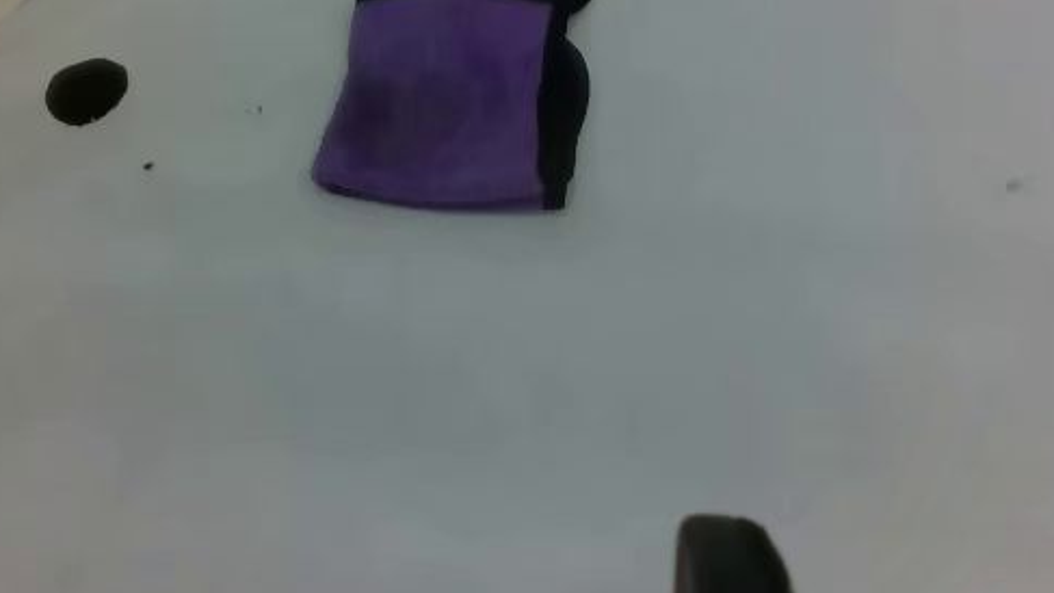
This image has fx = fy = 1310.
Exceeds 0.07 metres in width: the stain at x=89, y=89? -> no
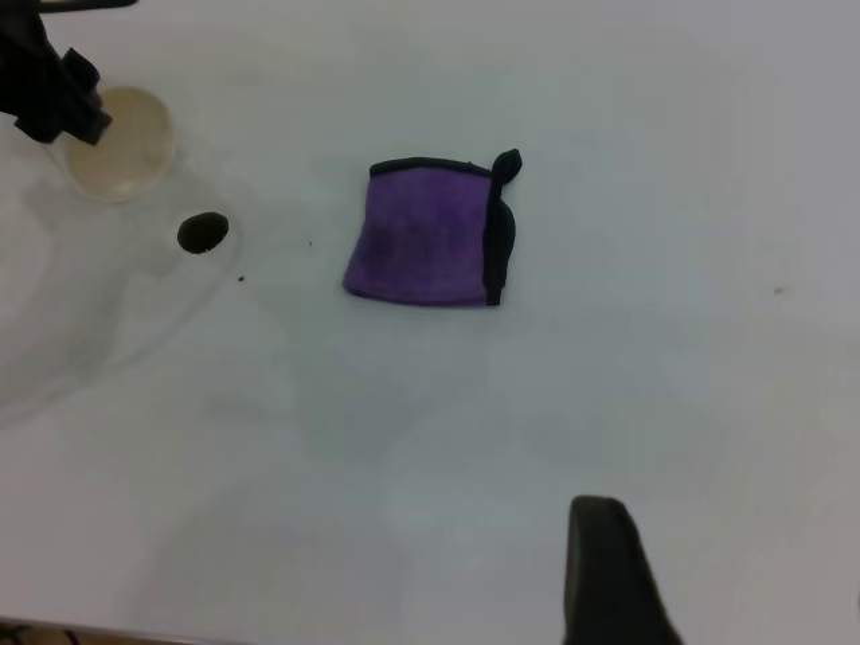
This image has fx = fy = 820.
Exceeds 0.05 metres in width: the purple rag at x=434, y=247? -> yes
